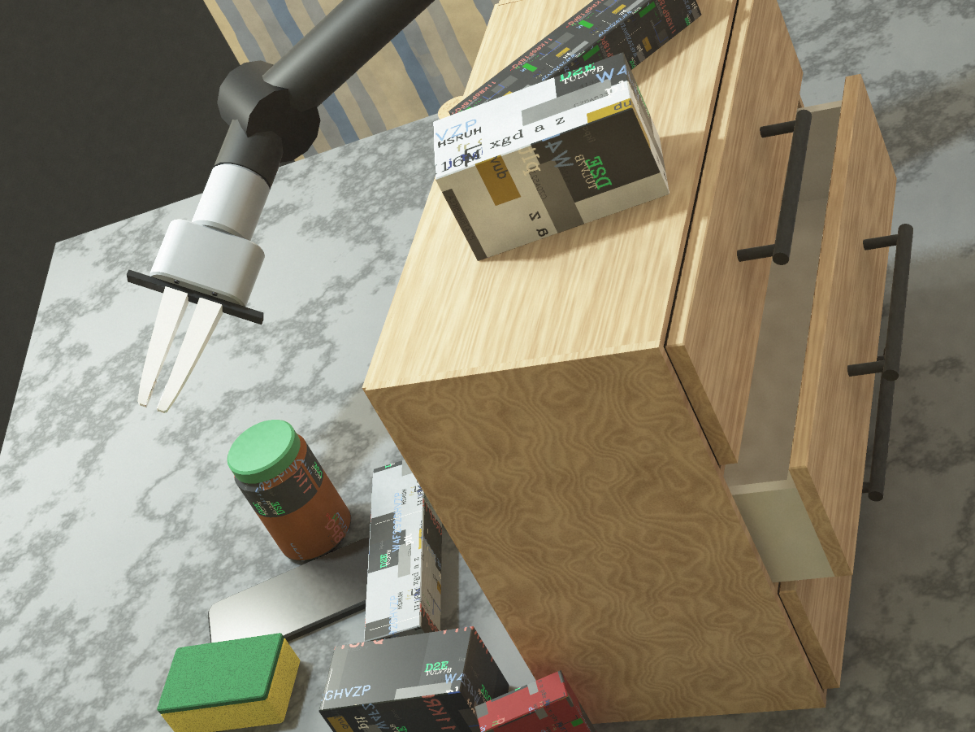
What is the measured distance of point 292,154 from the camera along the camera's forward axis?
1.86 m

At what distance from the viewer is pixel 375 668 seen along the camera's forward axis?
156.6cm

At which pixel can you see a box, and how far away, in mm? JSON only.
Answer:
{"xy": [411, 683], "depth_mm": 1540}

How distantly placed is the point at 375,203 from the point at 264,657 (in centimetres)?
63.1

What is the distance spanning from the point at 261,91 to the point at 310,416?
0.31 meters

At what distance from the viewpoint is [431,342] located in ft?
4.42

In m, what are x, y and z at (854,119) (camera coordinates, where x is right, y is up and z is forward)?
(0.272, 0.183, 1.557)

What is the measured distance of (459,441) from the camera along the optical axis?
1352mm

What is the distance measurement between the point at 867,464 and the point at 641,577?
0.29 m

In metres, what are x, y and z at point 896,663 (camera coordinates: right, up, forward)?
(0.288, -0.209, 1.475)

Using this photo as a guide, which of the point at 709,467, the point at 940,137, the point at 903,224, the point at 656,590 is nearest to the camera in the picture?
the point at 709,467

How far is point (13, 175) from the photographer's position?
4.40 m

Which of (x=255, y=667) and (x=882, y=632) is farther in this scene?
(x=255, y=667)

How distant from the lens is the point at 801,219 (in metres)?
1.67

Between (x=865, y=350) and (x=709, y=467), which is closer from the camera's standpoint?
(x=709, y=467)

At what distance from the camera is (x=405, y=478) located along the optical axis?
5.785 ft

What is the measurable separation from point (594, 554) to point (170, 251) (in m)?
0.56

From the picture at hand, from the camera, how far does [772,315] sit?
159.7 centimetres
